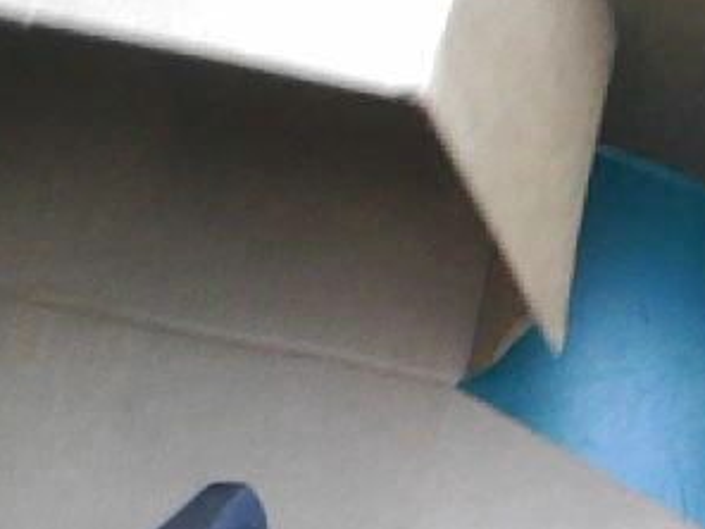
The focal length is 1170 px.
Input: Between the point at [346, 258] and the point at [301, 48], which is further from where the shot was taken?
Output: The point at [346, 258].
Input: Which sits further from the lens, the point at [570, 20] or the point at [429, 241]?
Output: The point at [429, 241].
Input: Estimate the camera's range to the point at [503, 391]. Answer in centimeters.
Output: 37.9 cm.
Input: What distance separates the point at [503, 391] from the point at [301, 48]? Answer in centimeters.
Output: 19.6 cm.
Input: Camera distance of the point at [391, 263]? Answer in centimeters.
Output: 39.9 cm.
